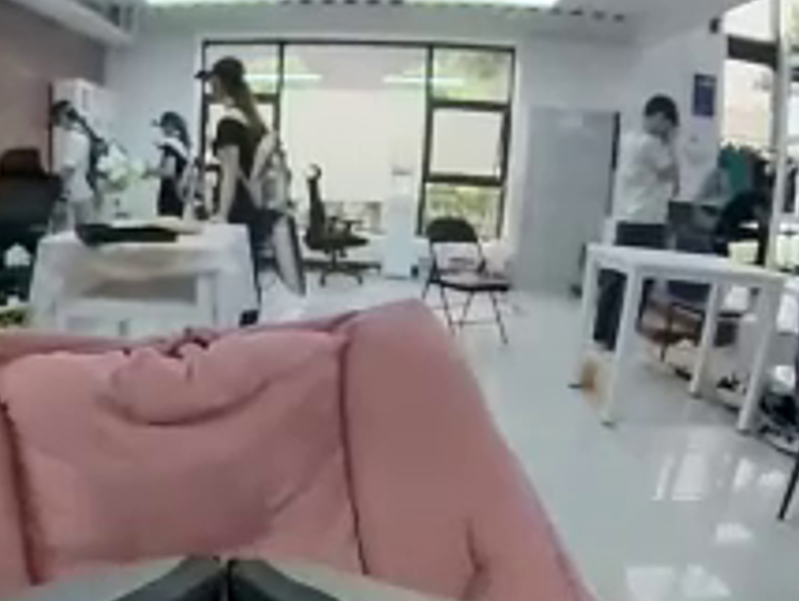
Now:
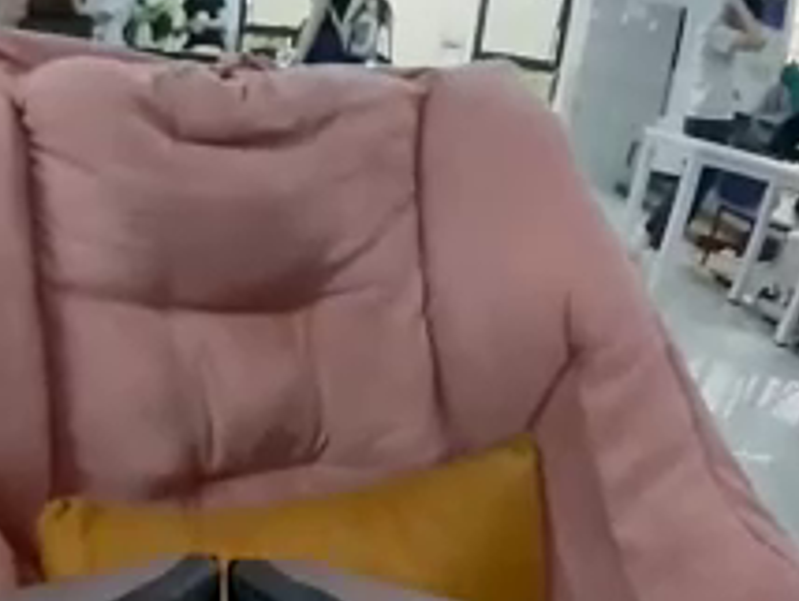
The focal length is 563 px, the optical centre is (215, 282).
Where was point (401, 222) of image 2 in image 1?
[330, 461]
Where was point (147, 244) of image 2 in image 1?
[116, 513]
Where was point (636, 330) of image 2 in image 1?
[531, 544]
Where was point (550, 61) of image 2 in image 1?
[496, 176]
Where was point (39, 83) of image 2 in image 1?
[18, 383]
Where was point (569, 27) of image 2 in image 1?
[510, 143]
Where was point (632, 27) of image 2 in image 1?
[570, 136]
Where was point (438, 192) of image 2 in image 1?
[360, 430]
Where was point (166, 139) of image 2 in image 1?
[126, 428]
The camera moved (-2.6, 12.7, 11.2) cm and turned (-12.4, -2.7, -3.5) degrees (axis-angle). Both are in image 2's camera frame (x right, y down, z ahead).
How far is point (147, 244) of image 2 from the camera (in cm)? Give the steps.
Match in image 1: (116, 513)
Lens distortion: too large to triangulate
Estimated depth ≈ 43.2 cm
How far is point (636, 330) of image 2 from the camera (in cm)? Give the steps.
Match in image 1: (531, 544)
Lens distortion: too large to triangulate
Estimated depth ≈ 39.6 cm
